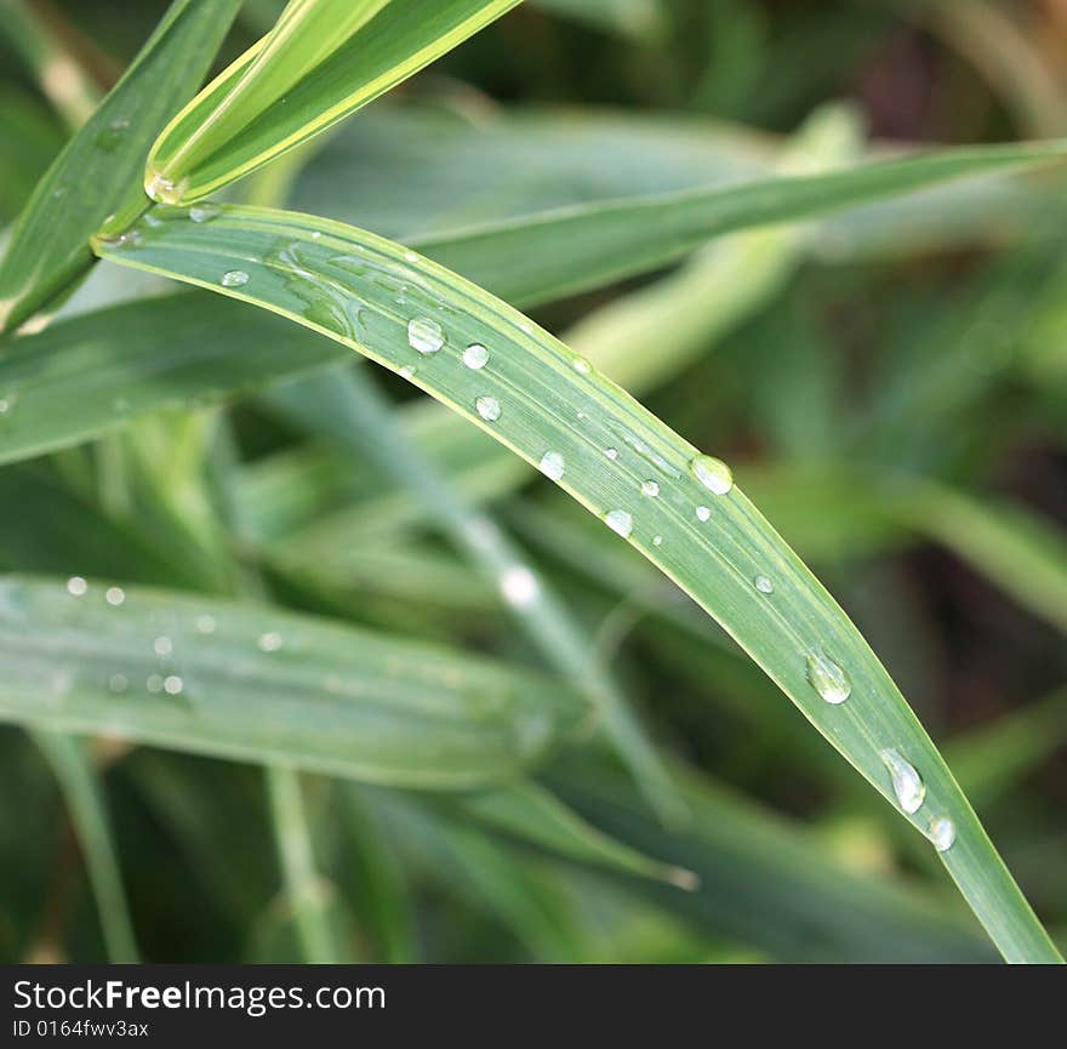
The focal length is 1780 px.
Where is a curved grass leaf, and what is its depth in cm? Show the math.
Location: (600, 477)
Edges: (157, 215), (1051, 950)
Size in the image = √((1051 − 157)² + (950 − 215)²) = 1157 px
Real size ≈ 8.0 cm
Depth = focal length × real size / size in the image = 1780 × 8.0 / 1157 = 12.3 cm
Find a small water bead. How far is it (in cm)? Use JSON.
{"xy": [905, 781], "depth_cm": 12.2}
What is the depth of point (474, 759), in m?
0.179
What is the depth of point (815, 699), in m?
0.120
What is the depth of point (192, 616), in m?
0.167
